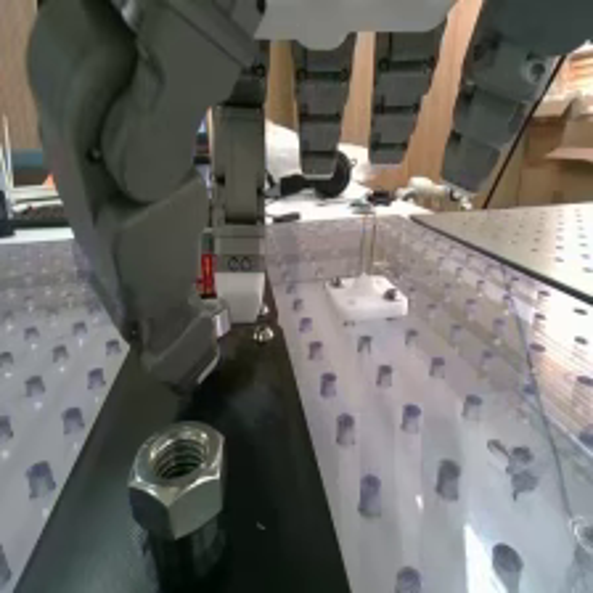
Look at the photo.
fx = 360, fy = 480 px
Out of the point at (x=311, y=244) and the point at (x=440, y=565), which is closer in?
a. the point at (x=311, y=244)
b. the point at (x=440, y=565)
b
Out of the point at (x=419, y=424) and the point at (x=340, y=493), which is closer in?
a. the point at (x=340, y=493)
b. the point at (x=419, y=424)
a
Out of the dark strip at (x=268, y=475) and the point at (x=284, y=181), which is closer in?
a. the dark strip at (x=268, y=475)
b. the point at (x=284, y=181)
a
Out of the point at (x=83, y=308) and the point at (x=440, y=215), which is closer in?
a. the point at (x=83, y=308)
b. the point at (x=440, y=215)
a
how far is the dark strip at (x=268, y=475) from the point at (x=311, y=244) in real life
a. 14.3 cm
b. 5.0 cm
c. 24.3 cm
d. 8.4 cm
c
